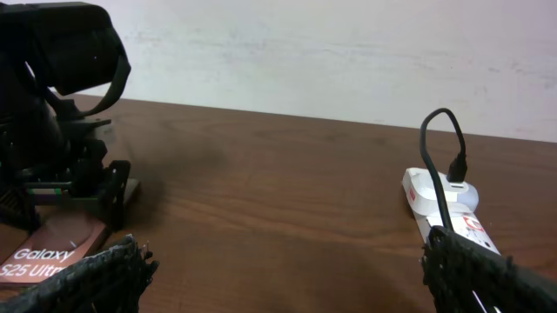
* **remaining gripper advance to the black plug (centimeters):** 22.1
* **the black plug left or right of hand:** right
